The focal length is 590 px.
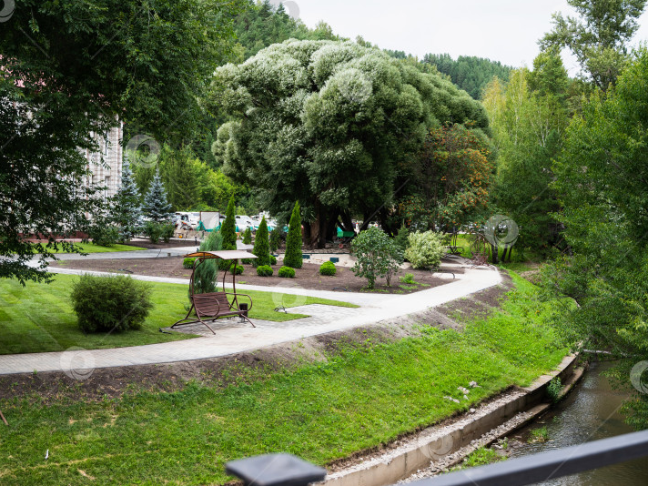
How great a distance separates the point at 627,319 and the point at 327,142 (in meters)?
20.6

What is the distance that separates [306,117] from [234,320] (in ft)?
59.1

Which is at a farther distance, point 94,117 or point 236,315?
point 236,315

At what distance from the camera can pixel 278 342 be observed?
11.7 meters

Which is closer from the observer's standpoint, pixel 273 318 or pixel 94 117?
pixel 94 117

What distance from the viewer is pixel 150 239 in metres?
37.0

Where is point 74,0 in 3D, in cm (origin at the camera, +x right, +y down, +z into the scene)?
(-364, -353, 873)

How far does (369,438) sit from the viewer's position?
9615mm

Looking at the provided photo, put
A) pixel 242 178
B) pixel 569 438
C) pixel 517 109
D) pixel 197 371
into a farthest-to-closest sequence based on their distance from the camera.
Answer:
pixel 517 109 > pixel 242 178 > pixel 569 438 > pixel 197 371

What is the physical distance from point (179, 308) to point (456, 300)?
8410 millimetres

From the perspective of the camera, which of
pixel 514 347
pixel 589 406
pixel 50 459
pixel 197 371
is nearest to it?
pixel 50 459

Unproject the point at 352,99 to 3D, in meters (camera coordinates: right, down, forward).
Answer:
(1.38, -6.85, 28.27)

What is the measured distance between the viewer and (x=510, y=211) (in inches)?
1380

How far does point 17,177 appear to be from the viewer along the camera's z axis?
979 cm

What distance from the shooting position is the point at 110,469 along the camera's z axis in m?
7.29

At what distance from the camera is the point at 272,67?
3189 cm

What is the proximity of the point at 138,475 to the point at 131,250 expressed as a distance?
24739 mm

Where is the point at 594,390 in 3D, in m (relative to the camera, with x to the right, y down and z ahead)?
(6.89, 3.76, 14.88)

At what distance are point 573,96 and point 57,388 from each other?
42791 mm

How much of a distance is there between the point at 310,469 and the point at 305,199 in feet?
103

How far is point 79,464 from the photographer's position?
721 centimetres

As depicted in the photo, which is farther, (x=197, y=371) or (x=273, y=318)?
(x=273, y=318)

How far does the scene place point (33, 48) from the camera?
9.35 metres
